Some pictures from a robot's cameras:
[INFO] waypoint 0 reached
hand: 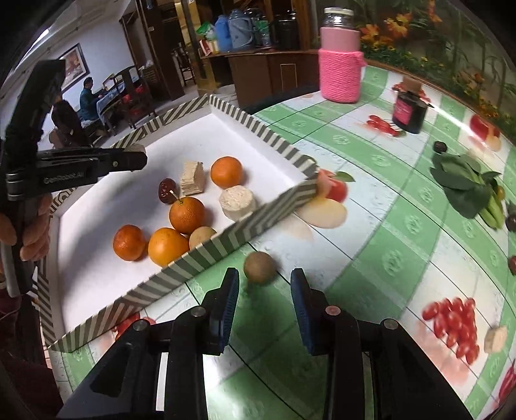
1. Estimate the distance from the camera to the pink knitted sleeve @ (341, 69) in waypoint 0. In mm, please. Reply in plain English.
It's 239mm away.
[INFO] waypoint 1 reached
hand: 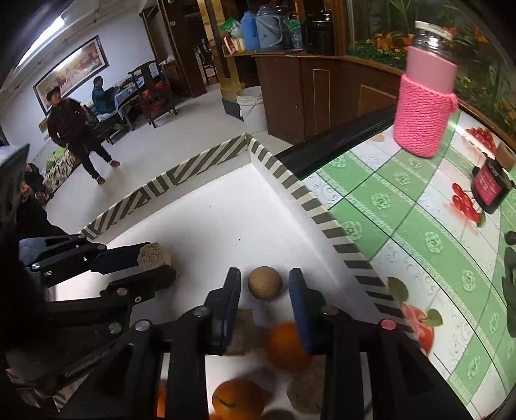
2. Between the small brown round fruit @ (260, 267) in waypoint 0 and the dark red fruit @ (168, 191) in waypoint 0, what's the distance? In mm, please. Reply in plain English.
They're about 121mm apart.
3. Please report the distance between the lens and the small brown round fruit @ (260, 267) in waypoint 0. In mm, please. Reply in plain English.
Roughly 129mm.
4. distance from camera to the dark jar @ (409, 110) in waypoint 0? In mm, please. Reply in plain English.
Looks like 207mm.
